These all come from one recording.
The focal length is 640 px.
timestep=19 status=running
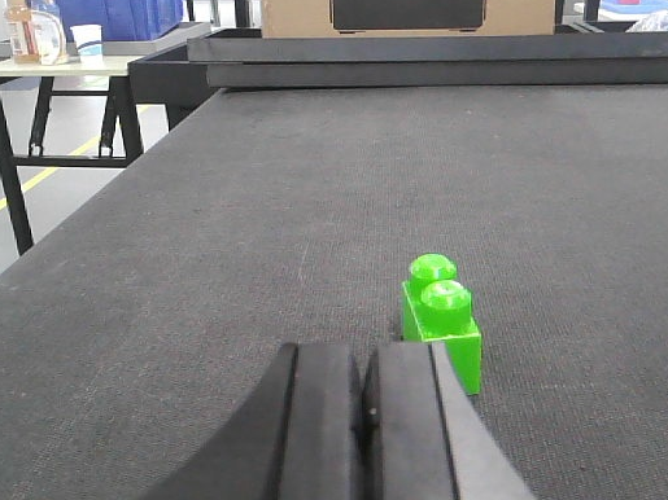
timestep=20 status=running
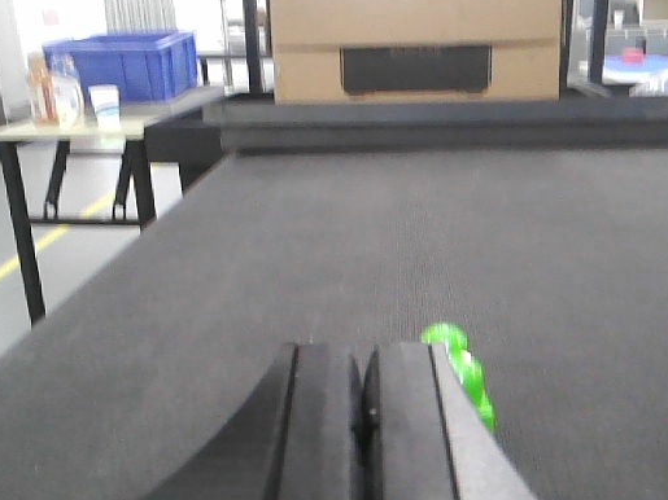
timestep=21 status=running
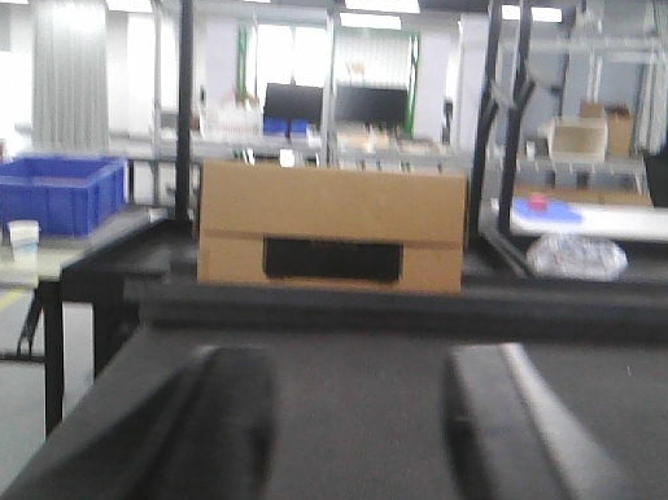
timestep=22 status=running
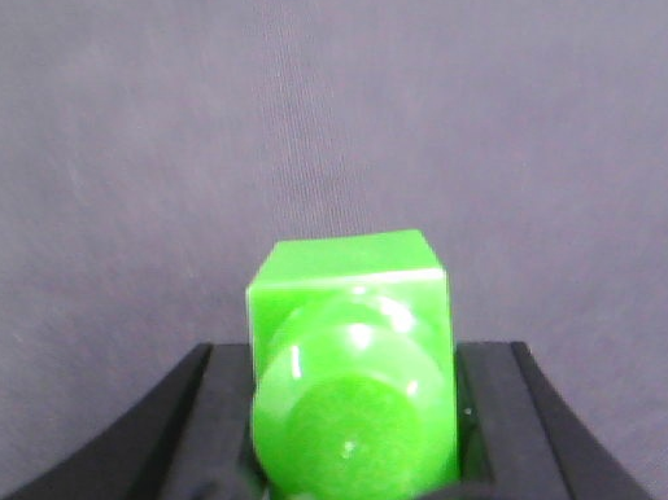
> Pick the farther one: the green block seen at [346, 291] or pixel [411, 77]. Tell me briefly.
Pixel [411, 77].
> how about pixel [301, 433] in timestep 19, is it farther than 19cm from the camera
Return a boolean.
False
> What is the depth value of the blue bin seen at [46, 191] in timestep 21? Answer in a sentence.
It's roughly 166.7cm from the lens.
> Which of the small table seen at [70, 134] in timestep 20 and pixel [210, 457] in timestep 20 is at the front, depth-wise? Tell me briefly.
Pixel [210, 457] in timestep 20.
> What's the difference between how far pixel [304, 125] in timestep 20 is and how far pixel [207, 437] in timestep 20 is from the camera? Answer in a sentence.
Pixel [304, 125] in timestep 20 is 63.7cm farther back.
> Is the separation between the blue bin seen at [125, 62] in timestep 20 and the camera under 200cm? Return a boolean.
True
